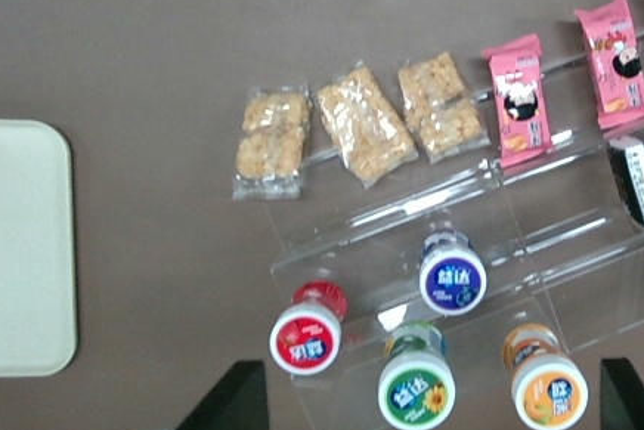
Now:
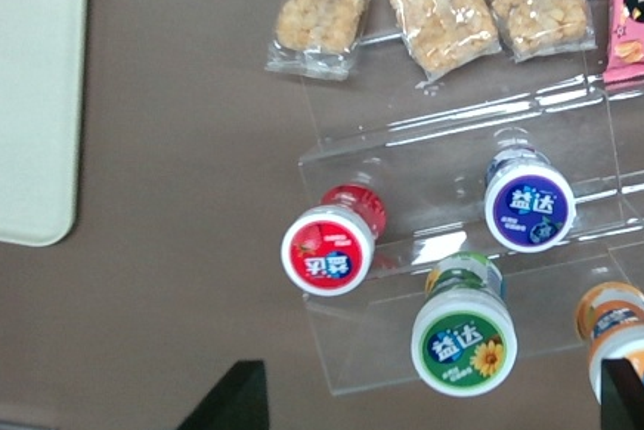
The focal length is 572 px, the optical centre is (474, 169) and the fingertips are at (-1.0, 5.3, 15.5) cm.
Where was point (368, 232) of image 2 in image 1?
[334, 319]
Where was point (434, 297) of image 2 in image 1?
[391, 361]
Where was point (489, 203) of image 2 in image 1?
[422, 283]
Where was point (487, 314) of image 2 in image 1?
[429, 367]
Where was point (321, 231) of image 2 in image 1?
[298, 325]
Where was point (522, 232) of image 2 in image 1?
[449, 300]
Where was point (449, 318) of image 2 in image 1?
[403, 375]
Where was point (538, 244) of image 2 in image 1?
[463, 307]
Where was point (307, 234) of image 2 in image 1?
[288, 329]
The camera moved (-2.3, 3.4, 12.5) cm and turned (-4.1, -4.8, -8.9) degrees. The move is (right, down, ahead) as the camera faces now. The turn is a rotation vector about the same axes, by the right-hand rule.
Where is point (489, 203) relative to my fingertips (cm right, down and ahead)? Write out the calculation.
Same point in image 1: (422, 283)
Lens distortion: small
With the camera's turn undone = (422, 283) rotated by (4.1, 4.8, 8.9) degrees = (457, 235)
Parallax in x = 457 - 489 = -32 px
Pixels from centre = 457 - 474 = -17 px
Depth = (focal length * move right - pixels from centre * move ahead) / parallax = (572 * (-2.3) - (-17) * 12.5) / (-32) = (-1315.6 - (-212.5)) / (-32) = -1103.1 / (-32) = 34.5 cm
Right of the camera = (x - centre x) * depth / focal length = (489 - 474) * 34.5 / 572 = 0.9 cm
Down from the camera = (y - centre y) * depth / focal length = (203 - 169) * 34.5 / 572 = 2.1 cm
From the fingertips = (right, down, depth) - fingertips = (0.9, 2.1, 34.5) - (-1.0, 5.3, 15.5) = (1.9, -3.2, 19.0) cm
Would closing now pinch that exact spot? no
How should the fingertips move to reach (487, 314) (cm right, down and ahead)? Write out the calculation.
Same point in image 1: (429, 367)
Lens distortion: small
With the camera's turn undone = (429, 367) rotated by (4.1, 4.8, 8.9) degrees = (451, 316)
Parallax in x = 451 - 487 = -36 px
Pixels from centre = 451 - 474 = -23 px
Depth = (focal length * move right - pixels from centre * move ahead) / parallax = (572 * (-2.3) - (-23) * 12.5) / (-36) = (-1315.6 - (-287.5)) / (-36) = -1028.1 / (-36) = 28.6 cm
Right of the camera = (x - centre x) * depth / focal length = (487 - 474) * 28.6 / 572 = 0.7 cm
Down from the camera = (y - centre y) * depth / focal length = (314 - 169) * 28.6 / 572 = 7.2 cm
From the fingertips = (right, down, depth) - fingertips = (0.7, 7.2, 28.6) - (-1.0, 5.3, 15.5) = (1.7, 1.9, 13.1) cm
Would closing now pinch that exact spot? no
